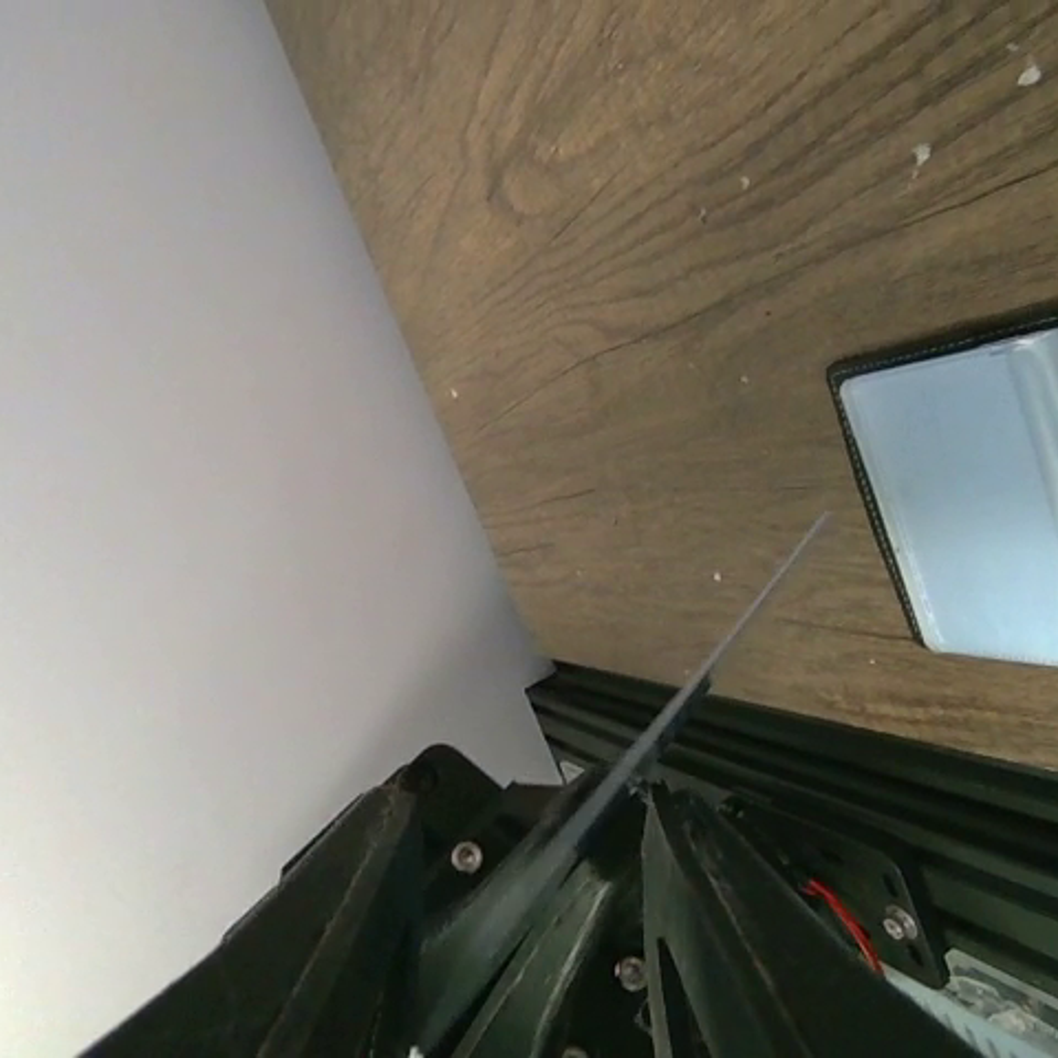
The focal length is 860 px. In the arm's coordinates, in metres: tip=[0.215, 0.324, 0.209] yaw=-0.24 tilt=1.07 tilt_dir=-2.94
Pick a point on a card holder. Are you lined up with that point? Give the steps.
Card holder: pixel (1041, 461)
Going straight down, the gripper lands: right of the image
Gap right in the image ≈ -0.041 m
Gap up in the image ≈ -0.063 m
Image right, in the arm's axes = (cos(yaw), sin(yaw)) = (cos(-0.24), sin(-0.24)) = (0.971, -0.238)
Image up, in the arm's axes = (-sin(yaw), cos(yaw)) = (0.238, 0.971)
Move = gap right × image right + gap up × image up = -0.041 × (0.971, -0.238) + (-0.063) × (0.238, 0.971) = (-0.055, -0.051) m
Goal = tip + move = (0.215, 0.324) + (-0.055, -0.051) = (0.160, 0.273) m
Length of the move = √((-0.055)² + (-0.051)²) = 0.075 m
Lined up (within 0.02 m)? 0.075 ≥ 0.02, so no
